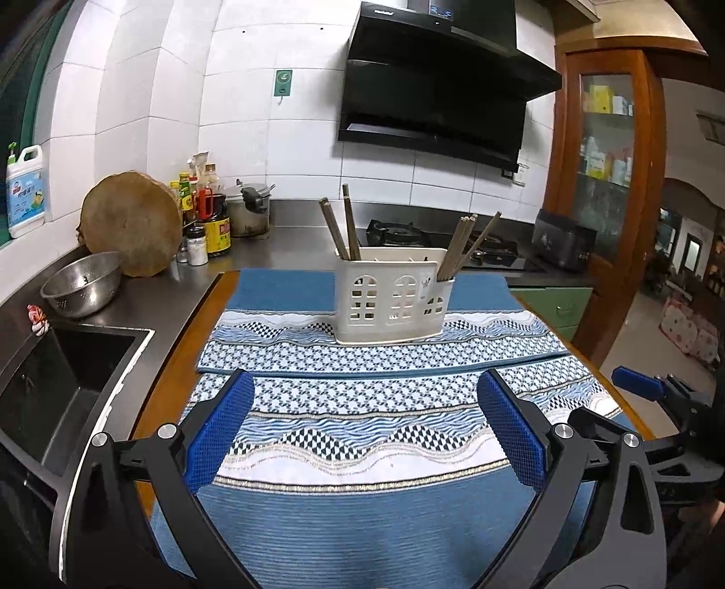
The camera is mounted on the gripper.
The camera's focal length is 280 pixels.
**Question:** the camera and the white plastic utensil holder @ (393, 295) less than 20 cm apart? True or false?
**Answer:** False

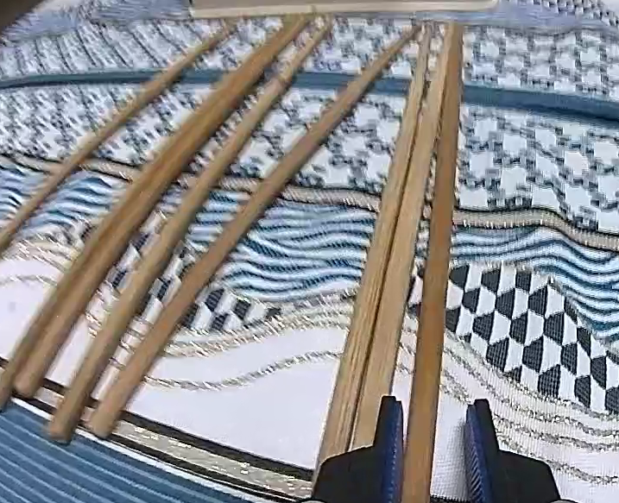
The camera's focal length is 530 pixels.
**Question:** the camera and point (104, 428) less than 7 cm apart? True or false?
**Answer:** False

